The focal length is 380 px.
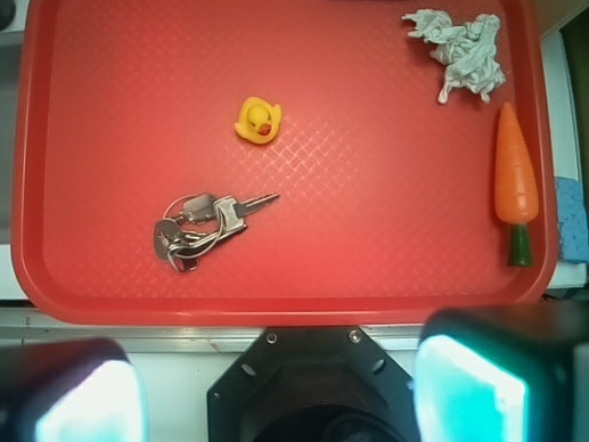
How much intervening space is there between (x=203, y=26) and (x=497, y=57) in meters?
0.240

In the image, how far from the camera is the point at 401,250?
288mm

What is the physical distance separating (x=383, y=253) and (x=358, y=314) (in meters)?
0.051

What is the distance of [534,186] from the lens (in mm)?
282

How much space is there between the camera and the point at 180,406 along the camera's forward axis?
27.1cm

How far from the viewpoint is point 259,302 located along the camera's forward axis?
0.905ft

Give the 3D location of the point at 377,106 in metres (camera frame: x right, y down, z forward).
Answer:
(0.065, -0.090, 0.296)

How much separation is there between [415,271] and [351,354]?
0.083 m

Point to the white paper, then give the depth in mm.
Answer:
(458, 50), 289 mm

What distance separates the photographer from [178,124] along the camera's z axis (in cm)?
28.7

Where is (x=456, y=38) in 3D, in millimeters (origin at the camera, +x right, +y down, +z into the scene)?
(125, -142, 288)

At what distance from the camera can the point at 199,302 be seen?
0.273 metres

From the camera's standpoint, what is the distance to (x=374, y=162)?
29.2 cm

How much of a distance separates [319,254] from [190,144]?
0.424 ft

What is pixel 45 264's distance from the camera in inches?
10.73
